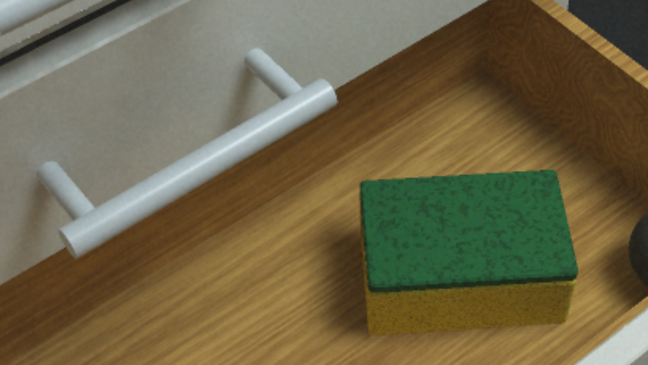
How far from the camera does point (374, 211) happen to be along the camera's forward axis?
0.501m

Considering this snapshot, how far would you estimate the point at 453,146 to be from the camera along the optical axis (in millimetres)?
574

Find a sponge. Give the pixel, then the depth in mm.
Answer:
[466,253], 486 mm

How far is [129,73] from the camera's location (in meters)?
0.391

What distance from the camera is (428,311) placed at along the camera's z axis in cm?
49.5

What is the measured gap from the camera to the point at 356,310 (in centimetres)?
51.7

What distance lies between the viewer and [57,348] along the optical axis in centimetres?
51.1

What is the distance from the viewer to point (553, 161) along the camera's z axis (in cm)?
56.6

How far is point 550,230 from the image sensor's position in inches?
19.37
